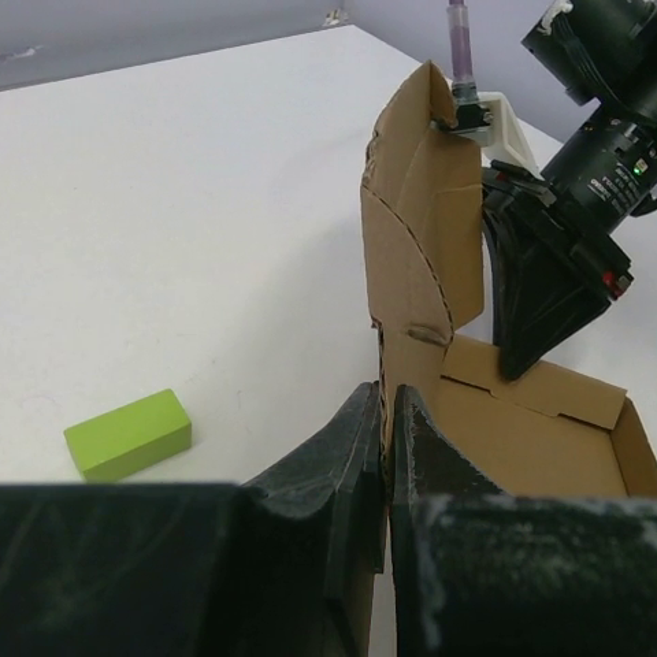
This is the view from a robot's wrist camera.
Moving sideways at a steady speed, the small yellow-green block @ (129, 433) would exit the picture quickest by heading which way, left or right? Answer in JSON.
Answer: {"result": "left"}
If I push the small yellow-green block @ (129, 433) from its left side, will it move away from the centre or toward the centre of the photo? Answer in JSON.
Answer: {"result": "toward the centre"}
Starting from the middle of the photo, should the arm slide left or right to avoid the paper box @ (541, 444)? Answer in JSON.
Answer: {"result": "left"}
Would the part of the paper box @ (541, 444) be in the half of this photo touching the neighbouring image if the neighbour went on the right? Answer in JSON.
Answer: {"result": "yes"}
